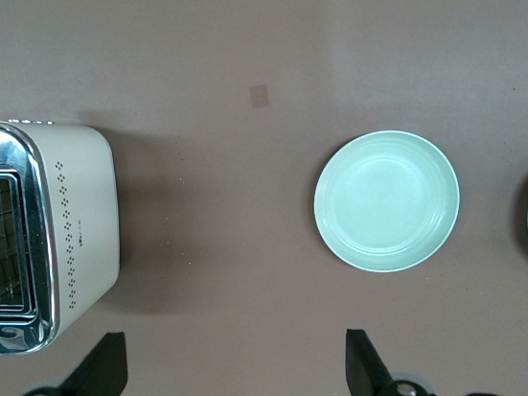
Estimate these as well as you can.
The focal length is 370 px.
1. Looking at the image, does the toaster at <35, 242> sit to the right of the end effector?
No
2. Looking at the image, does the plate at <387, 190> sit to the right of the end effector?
Yes
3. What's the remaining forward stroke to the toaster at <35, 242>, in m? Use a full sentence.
Moving straight along its axis, the tool tip reaches the level of the toaster at <35, 242> after 0.207 meters.
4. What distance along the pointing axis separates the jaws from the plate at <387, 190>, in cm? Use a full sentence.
Looking down the gripper's axis, the fingertips are behind the plate at <387, 190> by 36.6 centimeters.
